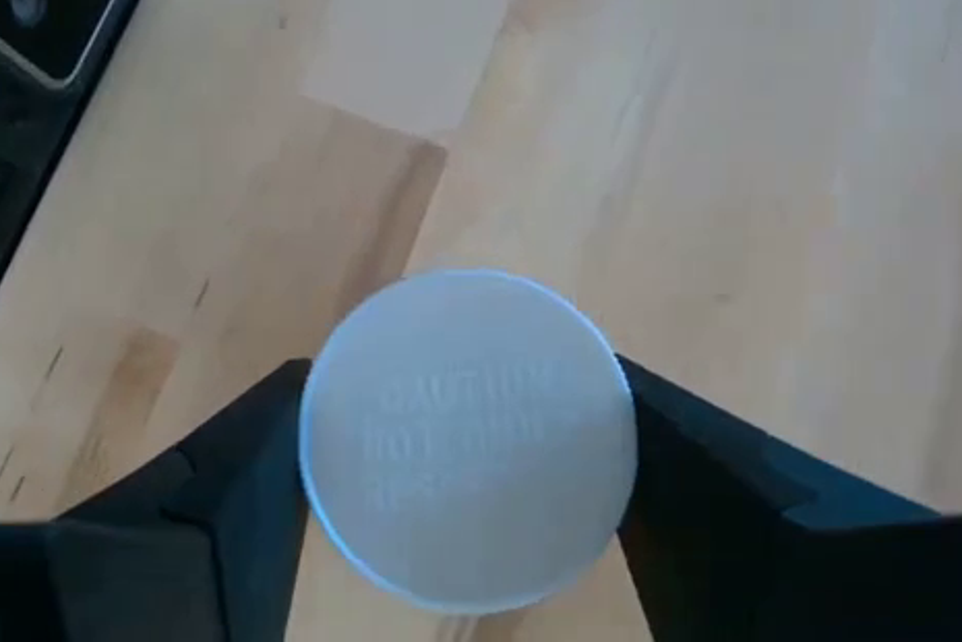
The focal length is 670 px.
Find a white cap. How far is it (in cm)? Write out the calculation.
Position in the image: (468, 417)
Edges: (301, 442), (634, 442)
Apparent span = 634 - 301 = 333 px
Actual span: about 4.2 cm
Depth = focal length * actual span / apparent span = 670 * 4.2 / 333 = 8.5 cm
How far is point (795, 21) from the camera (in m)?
0.169
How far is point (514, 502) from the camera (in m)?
0.084
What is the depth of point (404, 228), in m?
0.165
